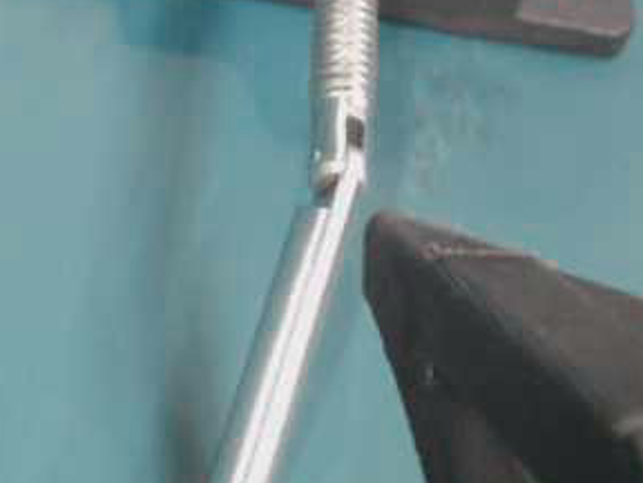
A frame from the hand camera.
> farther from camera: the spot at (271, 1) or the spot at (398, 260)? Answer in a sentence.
The more distant is the spot at (271, 1).
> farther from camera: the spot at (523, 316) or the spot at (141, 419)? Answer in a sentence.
The more distant is the spot at (141, 419).
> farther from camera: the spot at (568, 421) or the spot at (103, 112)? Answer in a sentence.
The more distant is the spot at (103, 112).
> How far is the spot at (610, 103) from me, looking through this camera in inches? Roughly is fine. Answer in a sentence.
The spot at (610, 103) sits about 14 inches away.
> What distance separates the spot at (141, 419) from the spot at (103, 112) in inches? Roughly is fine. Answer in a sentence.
It comes to 3 inches.
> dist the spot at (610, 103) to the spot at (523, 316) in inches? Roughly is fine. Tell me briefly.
Roughly 9 inches.
